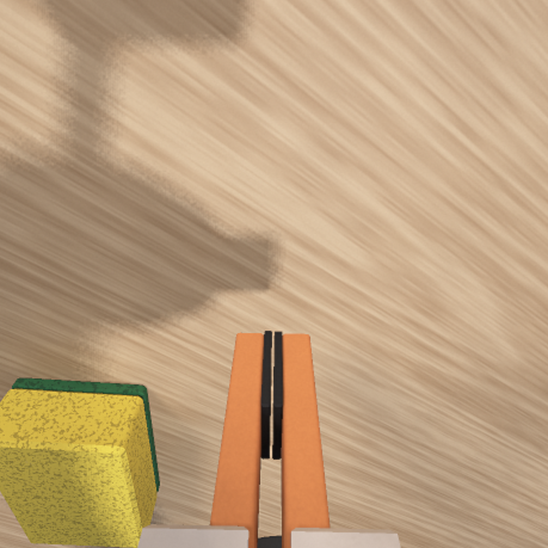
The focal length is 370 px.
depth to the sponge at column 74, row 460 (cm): 17
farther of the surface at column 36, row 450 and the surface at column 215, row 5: surface at column 36, row 450
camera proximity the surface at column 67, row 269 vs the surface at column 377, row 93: surface at column 377, row 93
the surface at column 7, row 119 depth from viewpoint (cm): 12
